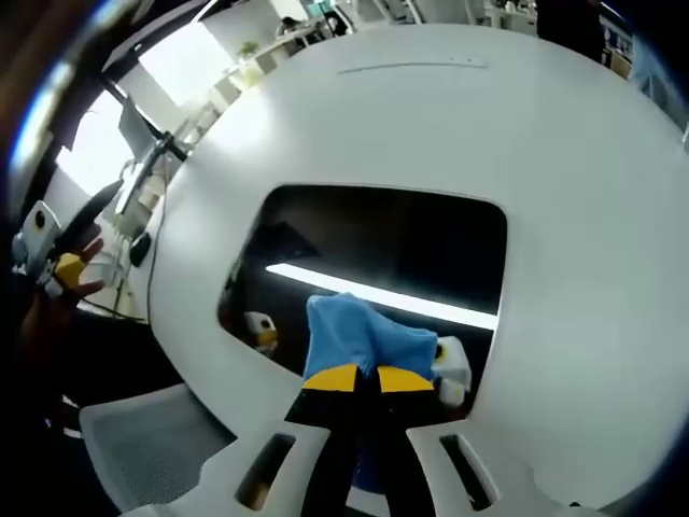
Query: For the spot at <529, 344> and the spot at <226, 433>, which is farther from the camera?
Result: spot at <226, 433>
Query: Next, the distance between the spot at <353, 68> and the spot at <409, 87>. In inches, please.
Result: 7.9
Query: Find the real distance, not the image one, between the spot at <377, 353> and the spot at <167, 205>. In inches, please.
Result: 23.3
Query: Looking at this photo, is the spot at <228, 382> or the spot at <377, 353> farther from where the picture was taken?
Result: spot at <228, 382>
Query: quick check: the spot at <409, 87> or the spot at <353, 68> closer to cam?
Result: spot at <409, 87>
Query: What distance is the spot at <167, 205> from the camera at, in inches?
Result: 15.8
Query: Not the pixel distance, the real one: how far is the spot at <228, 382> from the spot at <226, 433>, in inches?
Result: 2.3
